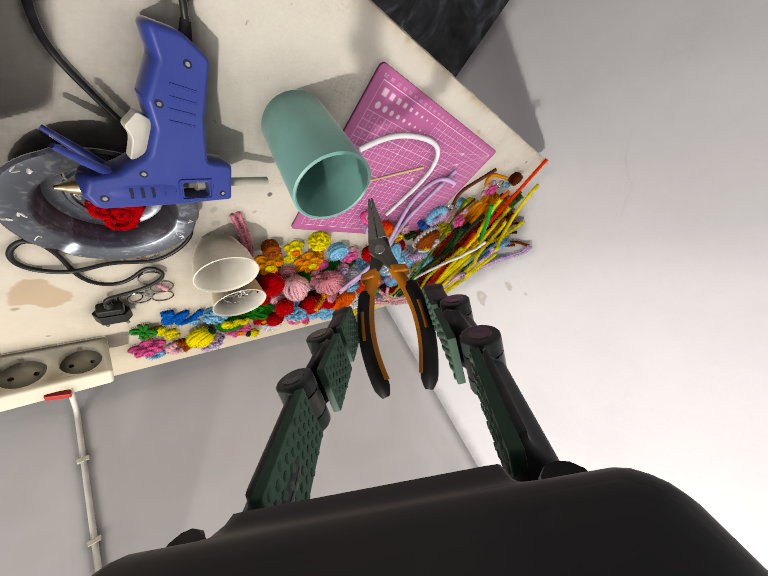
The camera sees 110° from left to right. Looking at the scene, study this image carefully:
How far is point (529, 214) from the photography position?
0.705 m

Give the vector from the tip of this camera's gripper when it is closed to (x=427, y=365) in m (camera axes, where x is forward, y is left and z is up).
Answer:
(0.001, -0.023, -0.025)

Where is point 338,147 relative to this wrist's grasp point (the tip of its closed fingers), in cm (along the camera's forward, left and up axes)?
(3.6, 3.9, 12.9)

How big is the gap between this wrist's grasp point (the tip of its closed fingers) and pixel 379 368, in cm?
3.1

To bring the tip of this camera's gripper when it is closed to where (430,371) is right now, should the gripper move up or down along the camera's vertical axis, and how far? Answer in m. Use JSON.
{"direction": "down", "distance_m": 0.029}

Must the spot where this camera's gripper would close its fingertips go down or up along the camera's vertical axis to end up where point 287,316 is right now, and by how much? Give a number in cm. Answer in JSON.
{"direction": "down", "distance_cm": 3.2}

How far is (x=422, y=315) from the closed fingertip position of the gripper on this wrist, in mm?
25

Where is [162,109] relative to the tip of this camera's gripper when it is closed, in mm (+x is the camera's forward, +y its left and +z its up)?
(2, 144, 136)

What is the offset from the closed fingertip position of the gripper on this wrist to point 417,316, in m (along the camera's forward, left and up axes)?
(0.014, -0.018, 0.004)

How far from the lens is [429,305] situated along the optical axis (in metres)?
0.157

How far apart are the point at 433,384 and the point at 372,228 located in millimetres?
124

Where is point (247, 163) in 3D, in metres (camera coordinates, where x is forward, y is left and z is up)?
(0.266, 0.134, 0.122)

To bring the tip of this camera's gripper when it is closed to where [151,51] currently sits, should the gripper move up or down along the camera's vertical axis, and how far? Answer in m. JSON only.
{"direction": "up", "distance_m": 0.161}

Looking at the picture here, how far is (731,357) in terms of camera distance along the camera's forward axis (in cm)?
50.7

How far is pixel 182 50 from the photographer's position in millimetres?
161

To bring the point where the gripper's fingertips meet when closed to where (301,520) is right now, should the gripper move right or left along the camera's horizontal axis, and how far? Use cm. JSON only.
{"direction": "left", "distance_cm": 1.8}

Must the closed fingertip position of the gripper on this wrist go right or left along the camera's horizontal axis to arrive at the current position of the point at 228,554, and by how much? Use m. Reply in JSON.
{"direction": "left", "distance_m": 0.027}

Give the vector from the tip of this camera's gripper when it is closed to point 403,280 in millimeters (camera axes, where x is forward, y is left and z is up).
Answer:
(25, -10, 29)
